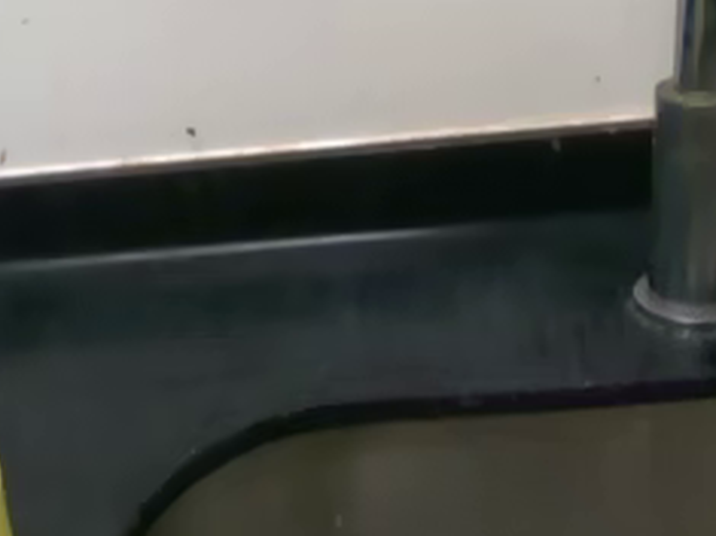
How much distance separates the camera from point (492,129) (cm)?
Roughly 49.4 centimetres.
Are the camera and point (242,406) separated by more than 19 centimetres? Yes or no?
Yes.
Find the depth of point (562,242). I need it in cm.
Roughly 48.3 centimetres.
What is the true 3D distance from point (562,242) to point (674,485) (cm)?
Roughly 13.0 centimetres.
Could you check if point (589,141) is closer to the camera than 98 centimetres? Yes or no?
Yes.
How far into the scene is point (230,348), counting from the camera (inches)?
Roughly 17.1 inches.
